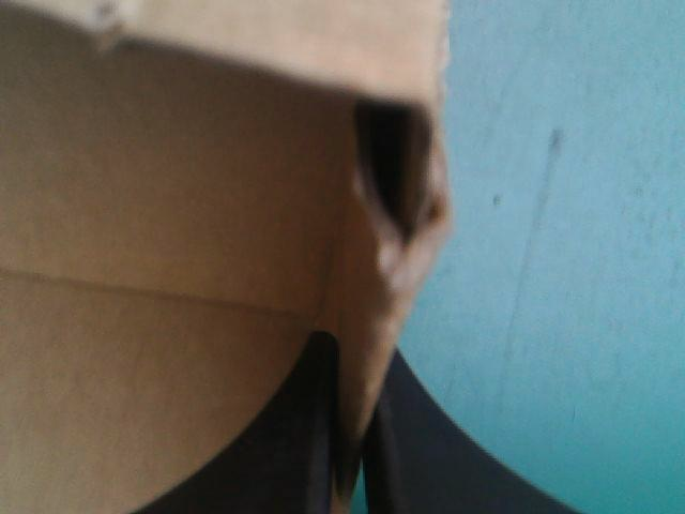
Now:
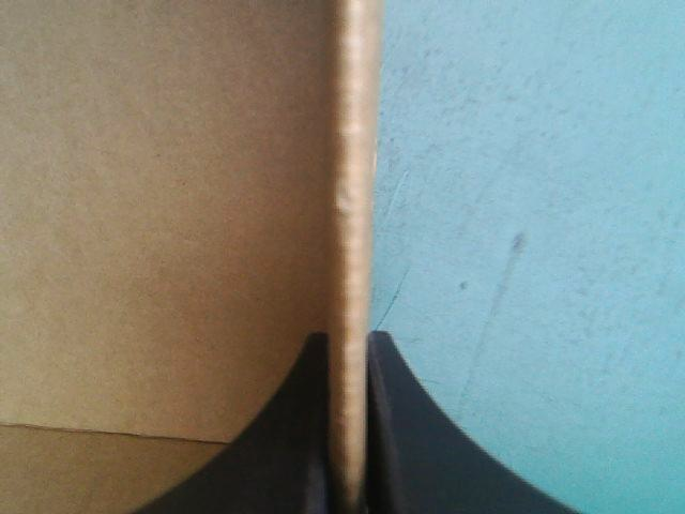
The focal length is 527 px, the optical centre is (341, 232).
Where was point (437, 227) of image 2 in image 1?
[457, 133]
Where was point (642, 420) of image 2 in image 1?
out of view
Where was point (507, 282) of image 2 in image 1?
[548, 189]
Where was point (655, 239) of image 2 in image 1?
out of view
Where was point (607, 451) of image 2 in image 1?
[684, 375]
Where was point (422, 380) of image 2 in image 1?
[459, 318]
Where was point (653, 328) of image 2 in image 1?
out of view
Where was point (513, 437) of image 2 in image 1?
[573, 372]
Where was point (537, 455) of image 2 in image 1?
[604, 389]
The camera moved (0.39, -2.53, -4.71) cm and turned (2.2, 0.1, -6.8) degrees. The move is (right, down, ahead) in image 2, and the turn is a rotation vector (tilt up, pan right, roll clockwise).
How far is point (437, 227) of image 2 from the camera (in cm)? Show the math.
Same point in image 1: (457, 133)
Lens distortion: small
Corrected for the turn = (457, 133) rotated by (-2.2, -0.1, 6.8) degrees = (465, 168)
Parallax in y = 168 - 227 = -59 px
Pixels from centre = 168 - 232 = -64 px
Depth = (focal length * move down - pixels from centre * move ahead) / parallax = (527 * (-2.53) - (-64) * (-4.71)) / (-59) = (-1333.31 - 301.44) / (-59) = -1634.75 / (-59) = 27.7 cm
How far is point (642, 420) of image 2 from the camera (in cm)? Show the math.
Same point in image 1: out of view, so can't triangulate
Depth ~ 29.4 cm
